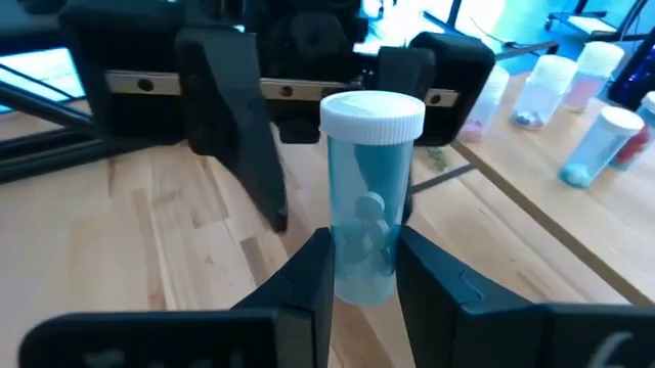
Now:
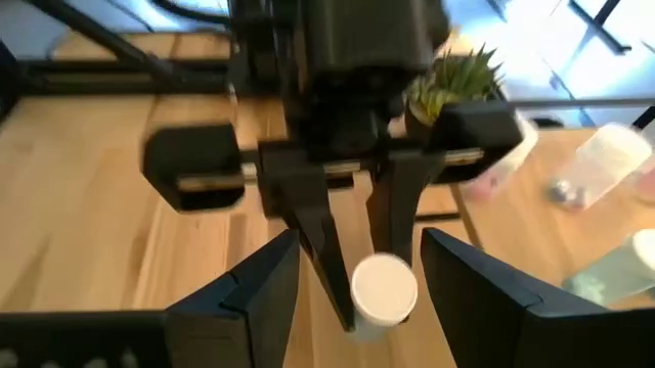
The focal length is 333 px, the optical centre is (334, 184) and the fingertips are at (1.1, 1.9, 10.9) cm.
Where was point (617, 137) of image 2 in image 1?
[553, 60]
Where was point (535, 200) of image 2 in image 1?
[511, 130]
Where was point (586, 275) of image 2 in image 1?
[575, 161]
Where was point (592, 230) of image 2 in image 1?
[555, 138]
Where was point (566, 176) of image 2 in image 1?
[523, 107]
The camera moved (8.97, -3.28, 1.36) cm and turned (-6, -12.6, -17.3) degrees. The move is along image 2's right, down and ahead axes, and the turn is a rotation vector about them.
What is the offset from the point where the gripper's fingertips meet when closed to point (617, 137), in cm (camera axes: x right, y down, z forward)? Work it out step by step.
Match in image 1: (553, 60)
Lens distortion: small
Without the rotation = (553, 60) rotated by (6, 12.6, 17.3) degrees = (734, 90)
Parallax in x = 734 - 617 = 117 px
Pixels from centre = 734 - 334 = 400 px
Depth = (focal length * move right - pixels from centre * move ahead) / parallax = (333 * 8.97 - 400 * 1.36) / 117 = (2987.01 - 544) / 117 = 2443.01 / 117 = 20.9 cm
Right of the camera: about 18.1 cm
Down from the camera: about -3.0 cm
From the fingertips = (right, down, depth) - fingertips = (18.1, -3.0, 20.9) - (1.1, 1.9, 10.9) = (17.0, -4.9, 10.0) cm
Would closing now pinch that exact spot? no
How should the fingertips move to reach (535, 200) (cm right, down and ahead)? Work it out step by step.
Match in image 1: (511, 130)
Lens distortion: small
Without the rotation = (511, 130) rotated by (6, 12.6, 17.3) degrees = (638, 160)
Parallax in x = 638 - 535 = 103 px
Pixels from centre = 638 - 334 = 304 px
Depth = (focal length * move right - pixels from centre * move ahead) / parallax = (333 * 8.97 - 304 * 1.36) / 103 = (2987.01 - 413.44) / 103 = 2573.57 / 103 = 25.0 cm
Right of the camera: about 15.3 cm
Down from the camera: about 1.3 cm
From the fingertips = (right, down, depth) - fingertips = (15.3, 1.3, 25.0) - (1.1, 1.9, 10.9) = (14.2, -0.6, 14.1) cm
Would closing now pinch that exact spot? no
